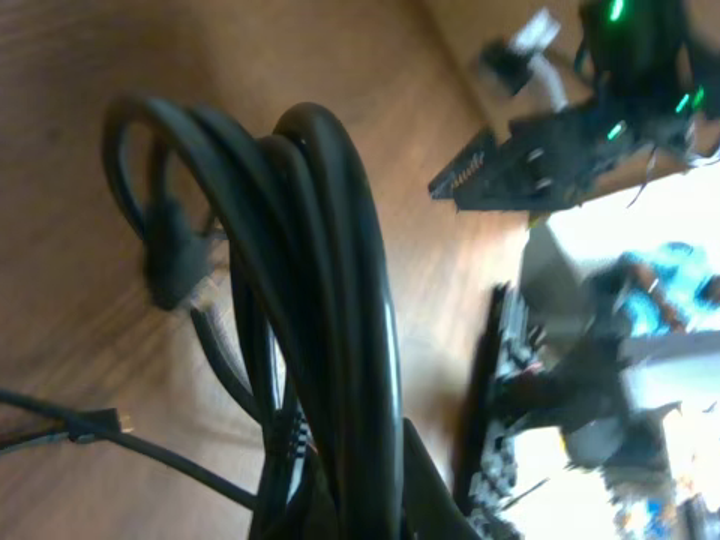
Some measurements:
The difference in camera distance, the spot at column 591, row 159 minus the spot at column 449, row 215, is -0.301m.
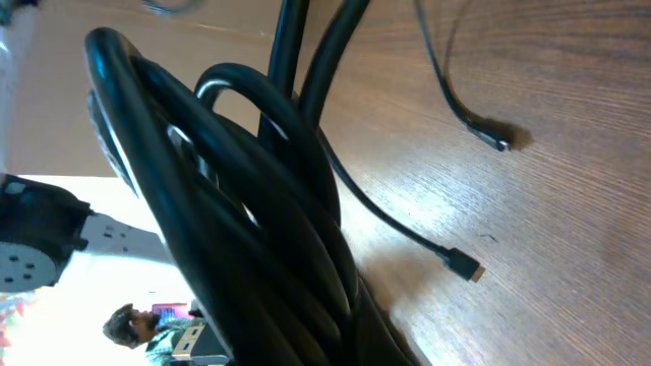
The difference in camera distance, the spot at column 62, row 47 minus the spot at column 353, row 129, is 0.244m.
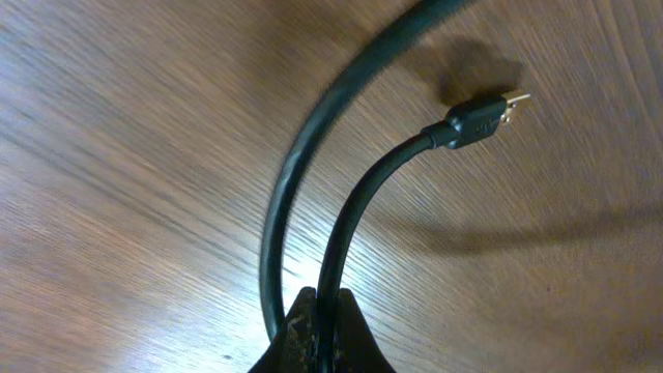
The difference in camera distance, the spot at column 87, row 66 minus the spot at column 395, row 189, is -0.034m.
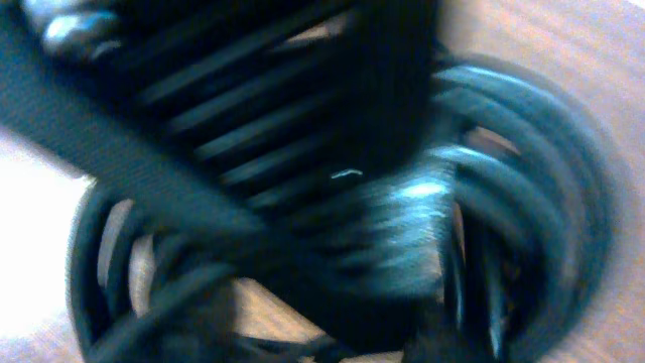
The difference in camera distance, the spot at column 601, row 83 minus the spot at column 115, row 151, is 0.301m.
